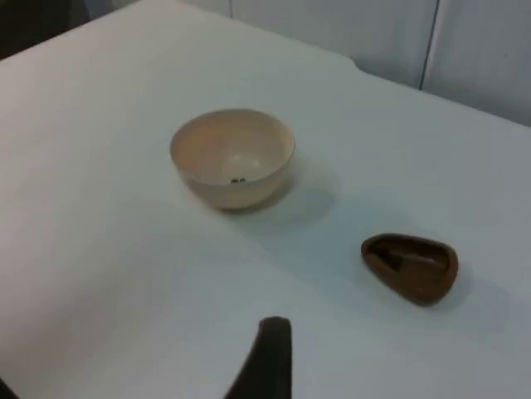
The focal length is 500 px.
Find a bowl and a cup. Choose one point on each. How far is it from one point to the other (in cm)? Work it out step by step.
Bowl: at (217, 150), depth ~ 64.5 cm
Cup: at (411, 266), depth ~ 52.1 cm
Offset in the image plane ~ 25.0 cm
Depth offset = 64.5 - 52.1 = 12.4 cm
Total distance = sqrt(offset in the image plane**2 + depth offset**2) = sqrt(25.0**2 + 12.4**2) = 27.9 cm
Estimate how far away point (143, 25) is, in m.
0.972
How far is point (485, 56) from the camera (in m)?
0.712
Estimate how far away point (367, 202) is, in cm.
60.6
